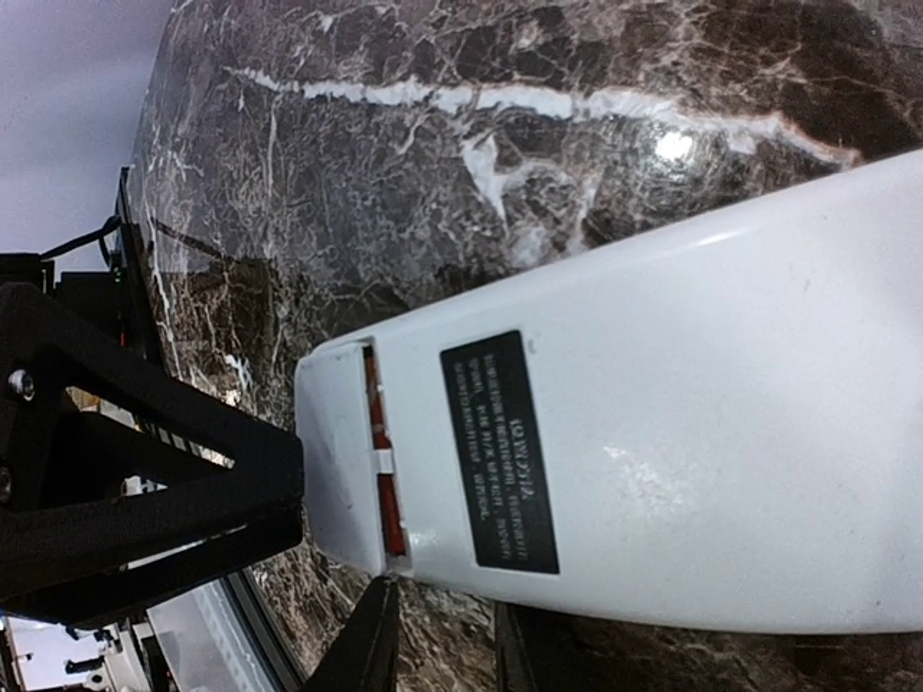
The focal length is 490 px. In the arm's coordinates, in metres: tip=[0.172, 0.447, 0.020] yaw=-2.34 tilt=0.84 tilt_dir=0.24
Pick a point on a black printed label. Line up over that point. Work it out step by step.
Black printed label: pixel (485, 374)
Where the gripper would land: (482, 580)
Offset right in the image ≈ 0.015 m
Offset up in the image ≈ 0.048 m
Image right, in the arm's axes = (cos(yaw), sin(yaw)) = (cos(-2.34), sin(-2.34)) = (-0.696, -0.718)
Image up, in the arm's axes = (-sin(yaw), cos(yaw)) = (0.718, -0.696)
Move = offset right × image right + offset up × image up = 0.015 × (-0.696, -0.718) + 0.048 × (0.718, -0.696) = (0.024, -0.044) m
Goal = tip + move = (0.172, 0.447) + (0.024, -0.044) = (0.196, 0.403) m
Length of the move = √(0.024² + (-0.044)²) = 0.050 m
Lined up already (within 0.02 m)? 0.050 ≥ 0.02, so no
